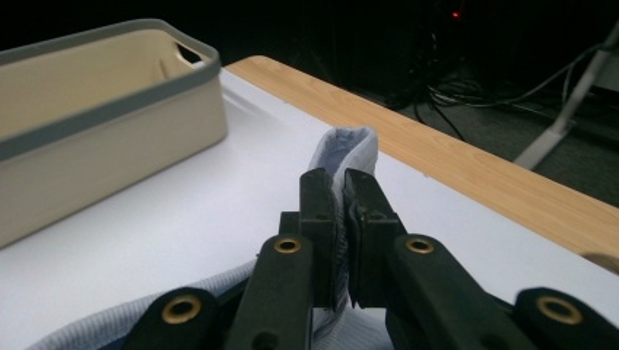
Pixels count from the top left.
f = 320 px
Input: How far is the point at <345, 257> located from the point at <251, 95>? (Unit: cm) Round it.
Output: 37 centimetres
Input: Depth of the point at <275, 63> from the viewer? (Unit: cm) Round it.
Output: 54 centimetres
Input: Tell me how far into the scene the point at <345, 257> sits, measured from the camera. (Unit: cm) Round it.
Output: 9 centimetres
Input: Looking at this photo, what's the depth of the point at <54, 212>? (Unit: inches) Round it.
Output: 11 inches
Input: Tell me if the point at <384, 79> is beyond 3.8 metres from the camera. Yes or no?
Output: No
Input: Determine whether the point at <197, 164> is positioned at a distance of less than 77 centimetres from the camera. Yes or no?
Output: Yes
